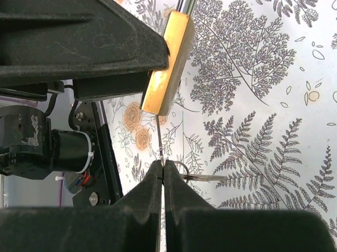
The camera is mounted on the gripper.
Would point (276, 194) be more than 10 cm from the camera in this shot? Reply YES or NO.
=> YES
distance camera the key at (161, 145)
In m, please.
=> 0.275 m
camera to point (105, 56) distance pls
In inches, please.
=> 4.0 in
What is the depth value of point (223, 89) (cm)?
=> 23.7 cm
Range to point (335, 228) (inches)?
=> 6.2 in
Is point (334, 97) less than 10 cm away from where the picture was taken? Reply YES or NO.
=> NO
